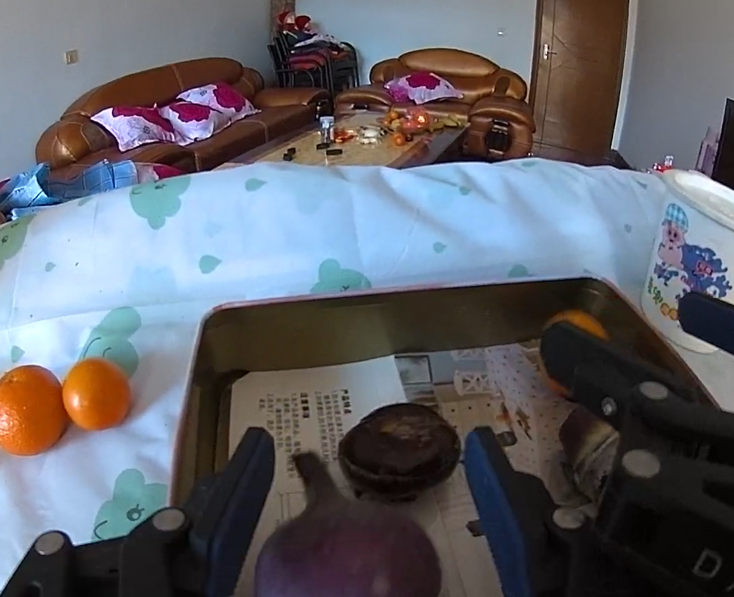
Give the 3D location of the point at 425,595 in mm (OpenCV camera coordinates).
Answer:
(16, 80, 95)

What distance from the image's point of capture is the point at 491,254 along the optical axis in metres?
0.267

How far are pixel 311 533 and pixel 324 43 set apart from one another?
13.815 feet

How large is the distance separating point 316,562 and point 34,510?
0.146 m

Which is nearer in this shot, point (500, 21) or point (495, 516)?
point (495, 516)

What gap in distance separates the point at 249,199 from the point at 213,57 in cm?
349.2

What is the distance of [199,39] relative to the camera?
2894 millimetres

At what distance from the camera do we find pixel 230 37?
126.67 inches

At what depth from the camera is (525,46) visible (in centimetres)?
334.6

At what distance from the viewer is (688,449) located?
60 mm

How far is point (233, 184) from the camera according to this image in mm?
264

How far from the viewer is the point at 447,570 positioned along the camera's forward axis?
0.126 meters

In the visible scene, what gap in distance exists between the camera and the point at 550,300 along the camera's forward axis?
0.208 m

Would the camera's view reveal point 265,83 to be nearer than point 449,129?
No

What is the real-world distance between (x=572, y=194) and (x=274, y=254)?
0.221 meters

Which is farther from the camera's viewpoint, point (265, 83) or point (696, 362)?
point (265, 83)

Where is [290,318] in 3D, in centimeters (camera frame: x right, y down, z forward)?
(-3.4, 0.9, 18.6)

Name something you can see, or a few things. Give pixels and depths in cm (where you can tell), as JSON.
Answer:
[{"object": "shallow rectangular metal tin", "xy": [380, 305], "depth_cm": 19.1}, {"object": "dark brown halved fruit", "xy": [399, 455], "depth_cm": 13.6}, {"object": "stem", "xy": [317, 480]}]
